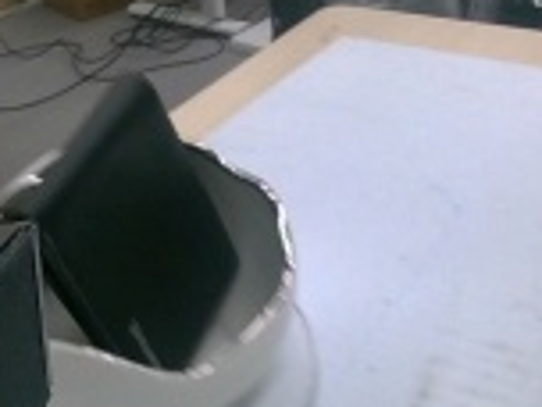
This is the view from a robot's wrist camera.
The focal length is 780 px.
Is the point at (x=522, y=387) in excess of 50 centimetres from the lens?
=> no
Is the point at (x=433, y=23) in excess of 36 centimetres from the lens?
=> yes
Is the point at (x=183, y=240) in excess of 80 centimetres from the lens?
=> no
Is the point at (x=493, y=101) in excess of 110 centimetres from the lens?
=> no
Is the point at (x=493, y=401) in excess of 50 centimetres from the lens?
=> no
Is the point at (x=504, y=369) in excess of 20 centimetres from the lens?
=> yes
